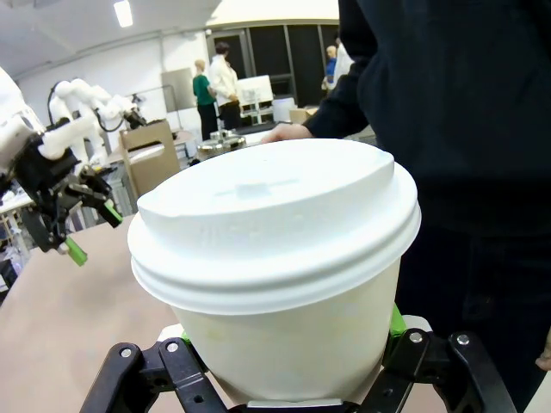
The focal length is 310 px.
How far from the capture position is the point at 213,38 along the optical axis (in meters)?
5.54

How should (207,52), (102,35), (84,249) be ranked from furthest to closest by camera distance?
(207,52), (102,35), (84,249)

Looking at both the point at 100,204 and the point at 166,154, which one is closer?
the point at 100,204

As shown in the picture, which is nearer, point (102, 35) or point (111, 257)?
point (111, 257)

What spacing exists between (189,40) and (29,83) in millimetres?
3411

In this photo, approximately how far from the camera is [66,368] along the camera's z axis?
0.956 feet

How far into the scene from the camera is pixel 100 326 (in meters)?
0.37

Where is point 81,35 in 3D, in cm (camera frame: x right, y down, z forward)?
(-304.3, -277.8, 365.4)

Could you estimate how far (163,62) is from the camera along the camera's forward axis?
5.39m

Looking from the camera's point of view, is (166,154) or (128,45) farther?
(128,45)

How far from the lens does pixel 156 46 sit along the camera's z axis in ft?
17.18

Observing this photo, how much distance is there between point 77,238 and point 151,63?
5844mm

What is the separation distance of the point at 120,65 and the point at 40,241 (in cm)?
620.3

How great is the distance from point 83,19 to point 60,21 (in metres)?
0.40

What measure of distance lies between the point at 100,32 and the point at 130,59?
4.056 feet

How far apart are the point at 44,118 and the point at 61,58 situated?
47.94 inches

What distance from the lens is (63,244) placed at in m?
0.33

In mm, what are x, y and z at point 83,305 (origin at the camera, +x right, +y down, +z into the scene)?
(-305, 145, 416)

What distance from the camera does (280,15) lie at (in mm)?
5754

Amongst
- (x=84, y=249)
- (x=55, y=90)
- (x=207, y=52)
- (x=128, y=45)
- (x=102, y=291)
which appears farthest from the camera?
(x=207, y=52)

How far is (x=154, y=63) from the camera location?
5.33m

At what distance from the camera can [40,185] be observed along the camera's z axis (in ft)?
1.06

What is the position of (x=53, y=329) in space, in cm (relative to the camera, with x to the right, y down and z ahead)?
(-33.3, 17.4, 36.3)
